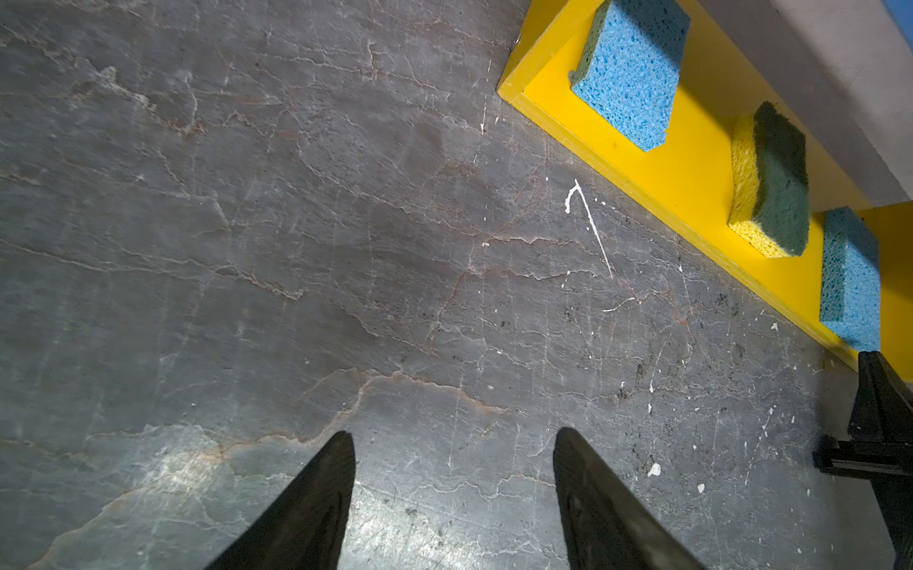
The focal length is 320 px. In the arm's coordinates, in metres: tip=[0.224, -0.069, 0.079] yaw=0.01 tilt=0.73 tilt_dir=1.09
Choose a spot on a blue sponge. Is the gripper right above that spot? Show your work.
Blue sponge: pixel (626, 76)
Going straight down, the gripper lands at: (396, 404)
Gap right in the image ~ 0.145 m
Gap up in the image ~ 0.192 m
Image right, in the arm's axes = (cos(yaw), sin(yaw)) = (cos(0.01), sin(0.01)) = (1.000, 0.010)
Image up, in the arm's axes = (-sin(yaw), cos(yaw)) = (-0.010, 1.000)
Move = gap right * image right + gap up * image up = 0.145 * (1.000, 0.010) + 0.192 * (-0.010, 1.000) = (0.143, 0.193) m
Goal = tip + move = (0.224, -0.069) + (0.143, 0.193) = (0.367, 0.124) m
Distance to move = sqrt(0.143**2 + 0.193**2) = 0.240 m
Lined up (within 0.02 m)? 0.240 >= 0.02, so no
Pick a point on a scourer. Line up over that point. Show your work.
Scourer: pixel (768, 216)
Going straight down, the gripper lands at: (396, 404)
Gap right in the image ~ 0.286 m
Gap up in the image ~ 0.115 m
Image right, in the arm's axes = (cos(yaw), sin(yaw)) = (cos(0.01), sin(0.01)) = (1.000, 0.010)
Image up, in the arm's axes = (-sin(yaw), cos(yaw)) = (-0.010, 1.000)
Move = gap right * image right + gap up * image up = 0.286 * (1.000, 0.010) + 0.115 * (-0.010, 1.000) = (0.285, 0.118) m
Goal = tip + move = (0.224, -0.069) + (0.285, 0.118) = (0.509, 0.049) m
Distance to move = sqrt(0.285**2 + 0.118**2) = 0.308 m
Lined up to begin with (within 0.02 m)? 0.308 >= 0.02, so no
